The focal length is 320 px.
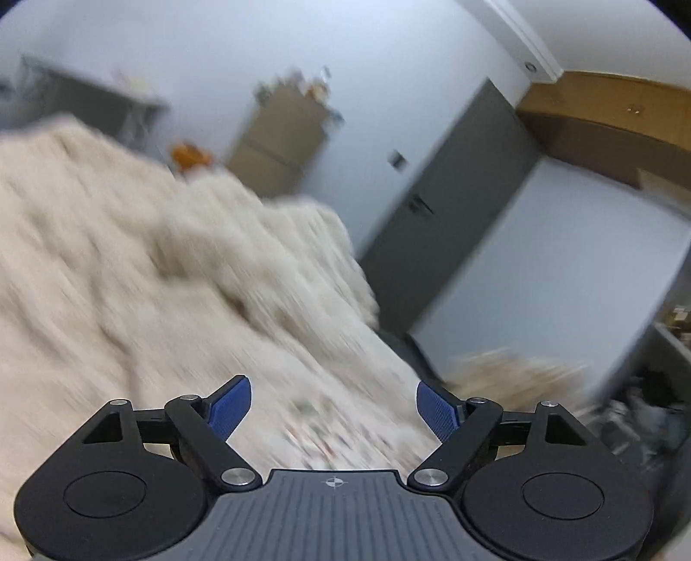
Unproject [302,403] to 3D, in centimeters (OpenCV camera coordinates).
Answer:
(-3.7, 10.4, 34.9)

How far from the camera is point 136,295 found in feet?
1.43

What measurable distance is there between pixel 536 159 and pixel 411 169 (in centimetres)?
122.8

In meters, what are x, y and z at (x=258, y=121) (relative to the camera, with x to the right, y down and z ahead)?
(-0.369, -0.898, 1.339)

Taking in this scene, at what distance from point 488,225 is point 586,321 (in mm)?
1187

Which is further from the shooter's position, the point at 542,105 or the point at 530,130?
the point at 530,130

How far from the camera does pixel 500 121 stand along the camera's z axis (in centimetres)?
196.1

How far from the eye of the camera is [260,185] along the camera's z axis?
1.52 metres

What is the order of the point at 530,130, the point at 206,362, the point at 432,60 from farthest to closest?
the point at 530,130, the point at 432,60, the point at 206,362

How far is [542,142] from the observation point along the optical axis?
2.02 m

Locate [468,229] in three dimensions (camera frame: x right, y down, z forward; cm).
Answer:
(105.5, -63.4, 238.7)

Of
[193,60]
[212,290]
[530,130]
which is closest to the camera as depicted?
[212,290]

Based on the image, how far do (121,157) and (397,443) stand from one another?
1145mm

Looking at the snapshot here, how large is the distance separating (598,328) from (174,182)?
2190mm

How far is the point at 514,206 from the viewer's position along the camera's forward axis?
2321 mm

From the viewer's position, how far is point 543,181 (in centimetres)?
212.8

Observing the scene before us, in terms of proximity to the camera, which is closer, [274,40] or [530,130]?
[274,40]

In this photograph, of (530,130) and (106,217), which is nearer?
(106,217)

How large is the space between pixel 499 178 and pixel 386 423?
2.48m

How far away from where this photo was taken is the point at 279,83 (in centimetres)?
125.1

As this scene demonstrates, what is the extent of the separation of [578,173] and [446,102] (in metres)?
1.18

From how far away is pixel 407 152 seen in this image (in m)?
1.99

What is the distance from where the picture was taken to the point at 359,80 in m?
1.67
